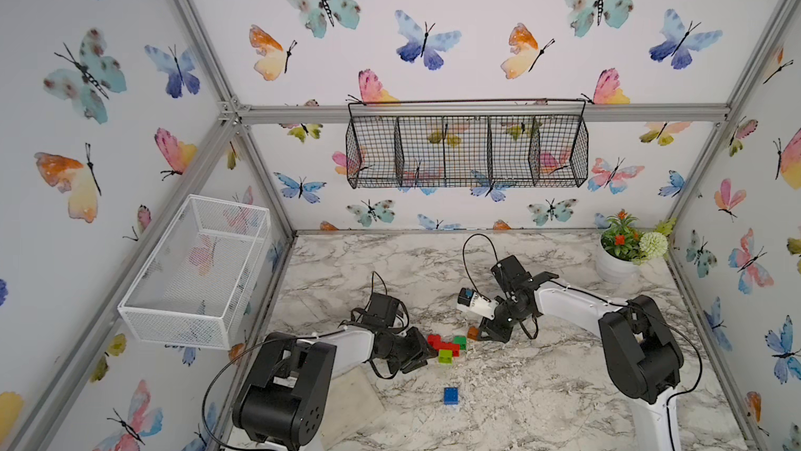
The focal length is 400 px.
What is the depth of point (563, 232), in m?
1.25
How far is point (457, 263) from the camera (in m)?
1.17
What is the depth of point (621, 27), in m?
0.83
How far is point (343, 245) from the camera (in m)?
1.21
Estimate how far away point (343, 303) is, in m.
1.07
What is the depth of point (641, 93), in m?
0.94
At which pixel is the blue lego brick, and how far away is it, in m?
(451, 394), 0.891 m
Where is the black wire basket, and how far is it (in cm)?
(415, 142), 99.2 cm
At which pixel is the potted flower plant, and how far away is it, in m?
(621, 250), 1.007 m
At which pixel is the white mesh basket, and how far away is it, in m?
(203, 272), 0.885 m
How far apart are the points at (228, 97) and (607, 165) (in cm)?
95.8
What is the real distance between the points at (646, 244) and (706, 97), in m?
0.37
